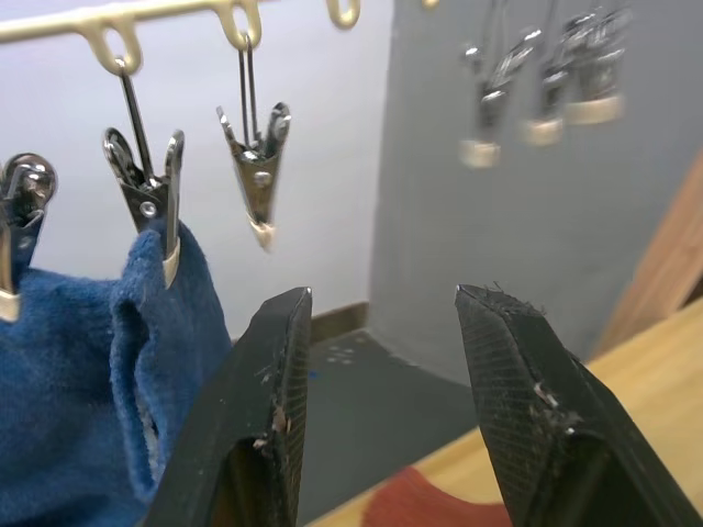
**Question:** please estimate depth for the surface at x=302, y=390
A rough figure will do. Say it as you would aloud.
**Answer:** Eight centimetres.

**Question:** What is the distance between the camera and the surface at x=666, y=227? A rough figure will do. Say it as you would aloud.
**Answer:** Forty centimetres.

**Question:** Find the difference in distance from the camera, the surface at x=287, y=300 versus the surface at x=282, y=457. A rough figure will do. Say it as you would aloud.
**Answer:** Three centimetres.

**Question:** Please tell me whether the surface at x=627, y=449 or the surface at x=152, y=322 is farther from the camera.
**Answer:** The surface at x=152, y=322.

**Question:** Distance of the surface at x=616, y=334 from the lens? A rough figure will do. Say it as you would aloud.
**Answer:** Forty-six centimetres.

